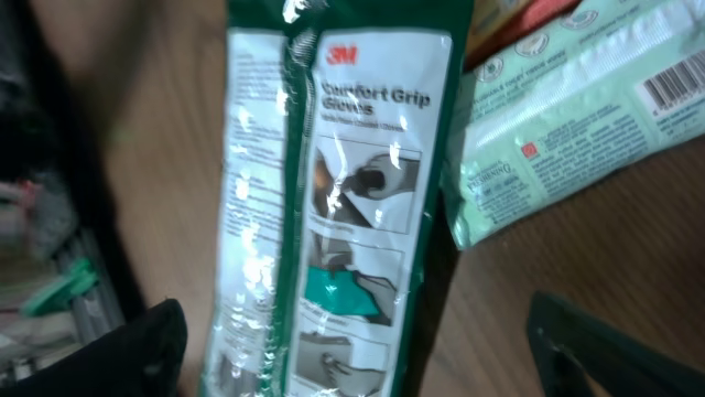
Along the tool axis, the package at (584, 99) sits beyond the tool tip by 74 millimetres.
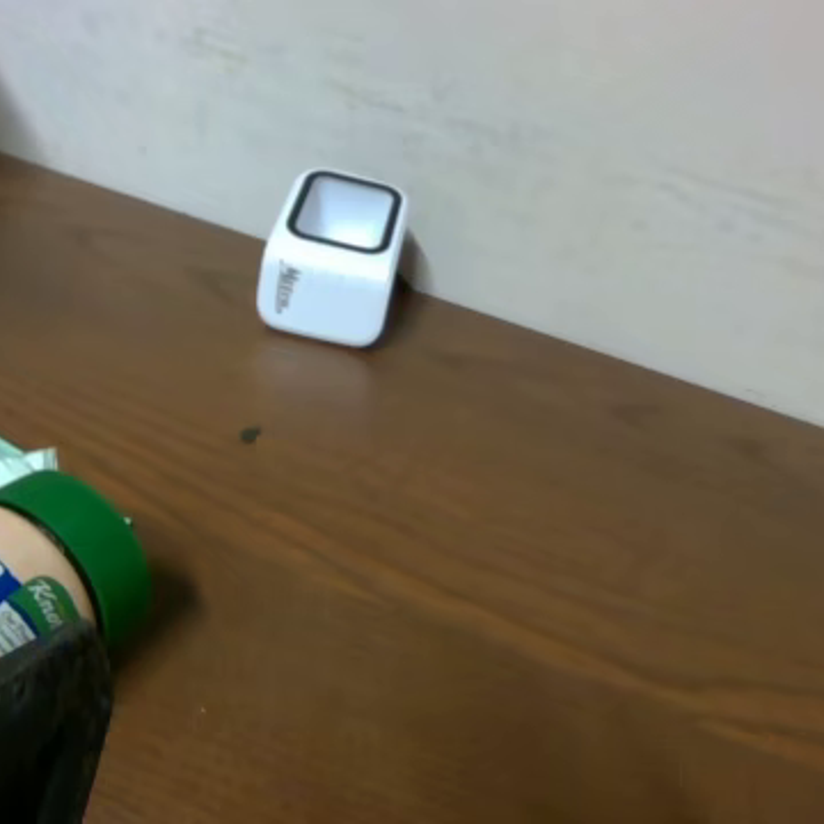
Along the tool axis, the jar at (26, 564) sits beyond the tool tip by 109 millimetres.
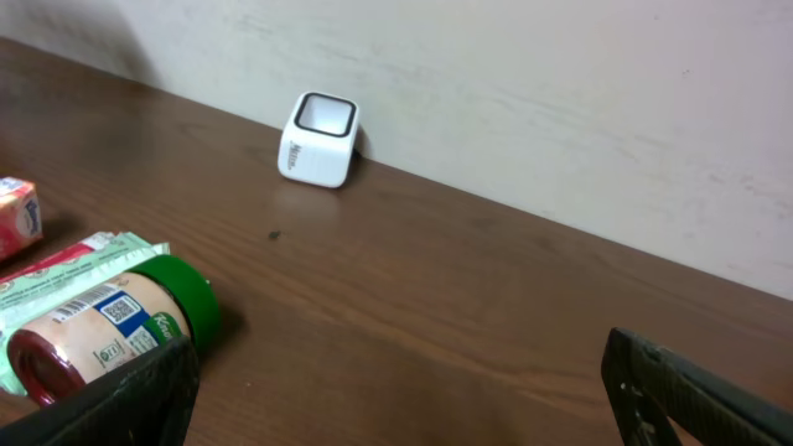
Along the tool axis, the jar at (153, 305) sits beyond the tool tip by 109 millimetres.
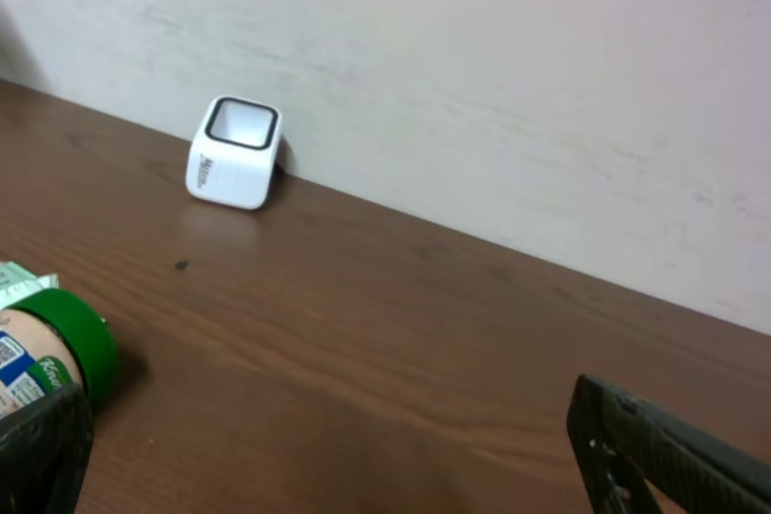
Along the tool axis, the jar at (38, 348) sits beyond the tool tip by 109 millimetres.
